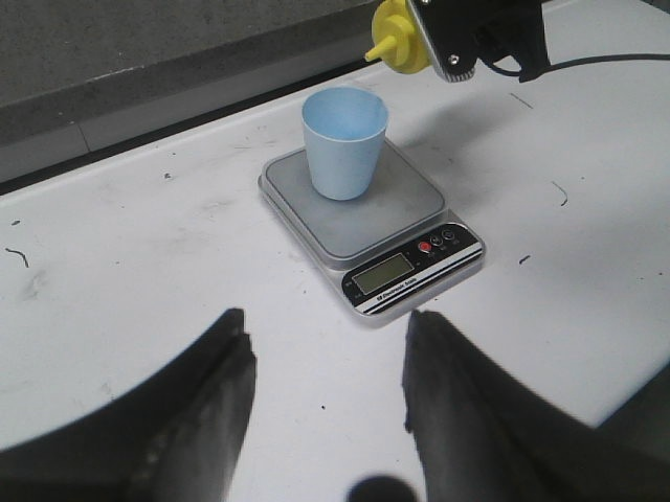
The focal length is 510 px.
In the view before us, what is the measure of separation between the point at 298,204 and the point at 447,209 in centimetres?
14.3

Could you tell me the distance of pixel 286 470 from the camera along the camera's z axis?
359 mm

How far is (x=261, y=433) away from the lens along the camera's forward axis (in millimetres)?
375

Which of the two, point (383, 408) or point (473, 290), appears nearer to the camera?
point (383, 408)

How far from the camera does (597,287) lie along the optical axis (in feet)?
1.547

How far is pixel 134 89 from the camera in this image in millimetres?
526

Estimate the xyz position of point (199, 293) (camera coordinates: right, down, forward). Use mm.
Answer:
(-120, 58, 452)

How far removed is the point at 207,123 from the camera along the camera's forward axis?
0.608 m

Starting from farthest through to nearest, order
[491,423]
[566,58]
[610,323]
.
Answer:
[566,58]
[610,323]
[491,423]

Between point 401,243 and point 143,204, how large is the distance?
0.857 feet

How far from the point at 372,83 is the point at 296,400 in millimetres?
436

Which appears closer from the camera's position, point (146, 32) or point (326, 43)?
point (146, 32)

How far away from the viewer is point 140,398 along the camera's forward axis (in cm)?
8.0

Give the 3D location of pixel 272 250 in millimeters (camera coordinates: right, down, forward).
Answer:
(-60, 22, 486)

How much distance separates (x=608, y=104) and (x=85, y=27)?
2.063ft

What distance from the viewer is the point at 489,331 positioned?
437 millimetres

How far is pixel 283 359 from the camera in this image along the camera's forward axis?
413 millimetres

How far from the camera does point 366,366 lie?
0.412 meters

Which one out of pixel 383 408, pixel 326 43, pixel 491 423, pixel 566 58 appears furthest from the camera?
pixel 566 58

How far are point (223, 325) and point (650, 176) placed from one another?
0.599 meters

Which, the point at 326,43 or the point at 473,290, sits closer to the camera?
the point at 473,290

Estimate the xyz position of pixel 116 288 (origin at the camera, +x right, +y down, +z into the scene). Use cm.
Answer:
(-19.2, 5.3, 45.3)
